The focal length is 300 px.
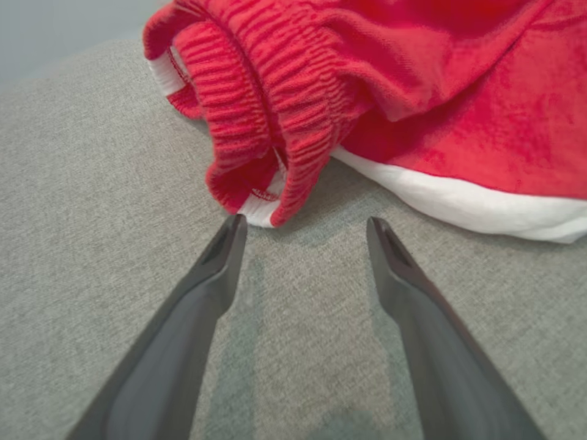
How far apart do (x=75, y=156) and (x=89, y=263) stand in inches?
2.83

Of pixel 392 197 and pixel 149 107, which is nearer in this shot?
pixel 392 197

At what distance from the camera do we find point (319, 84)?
7.6cm

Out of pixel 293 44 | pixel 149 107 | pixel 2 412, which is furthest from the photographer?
pixel 149 107

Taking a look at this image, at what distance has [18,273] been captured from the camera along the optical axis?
0.407 ft

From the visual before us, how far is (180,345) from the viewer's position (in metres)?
0.062

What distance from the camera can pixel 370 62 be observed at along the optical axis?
0.267ft

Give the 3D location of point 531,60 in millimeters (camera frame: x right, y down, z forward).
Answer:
(95, -64, 113)

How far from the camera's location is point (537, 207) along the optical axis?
4.00 inches

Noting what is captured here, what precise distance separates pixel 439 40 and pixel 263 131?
7.3cm

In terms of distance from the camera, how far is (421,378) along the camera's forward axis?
6.7cm

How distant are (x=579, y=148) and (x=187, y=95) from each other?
0.170 meters

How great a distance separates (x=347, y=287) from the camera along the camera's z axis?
0.110m

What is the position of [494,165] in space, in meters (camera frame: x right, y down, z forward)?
(0.076, -0.021, 0.111)

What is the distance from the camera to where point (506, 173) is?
10.9cm

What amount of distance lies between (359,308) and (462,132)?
8.3 centimetres

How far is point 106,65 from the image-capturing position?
0.216 m

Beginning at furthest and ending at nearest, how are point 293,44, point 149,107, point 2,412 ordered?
point 149,107 → point 2,412 → point 293,44

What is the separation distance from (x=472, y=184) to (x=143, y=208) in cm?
13.7

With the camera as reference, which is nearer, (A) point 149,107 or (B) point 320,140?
(B) point 320,140

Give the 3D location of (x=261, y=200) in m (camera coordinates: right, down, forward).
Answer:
(-0.013, -0.008, 0.117)

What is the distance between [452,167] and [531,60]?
0.055 metres

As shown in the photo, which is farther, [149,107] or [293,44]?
[149,107]
